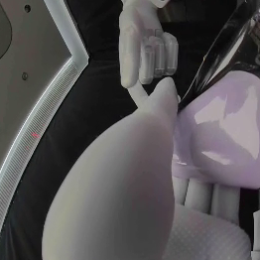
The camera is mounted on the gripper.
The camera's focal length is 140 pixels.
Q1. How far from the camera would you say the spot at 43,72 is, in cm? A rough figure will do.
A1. 127 cm

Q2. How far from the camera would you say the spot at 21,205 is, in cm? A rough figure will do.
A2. 97 cm

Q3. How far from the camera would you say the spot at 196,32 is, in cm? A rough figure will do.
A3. 102 cm

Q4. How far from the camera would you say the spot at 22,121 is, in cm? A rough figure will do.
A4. 114 cm

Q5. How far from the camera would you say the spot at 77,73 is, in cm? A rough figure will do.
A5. 164 cm

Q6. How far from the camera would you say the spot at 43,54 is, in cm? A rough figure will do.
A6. 121 cm

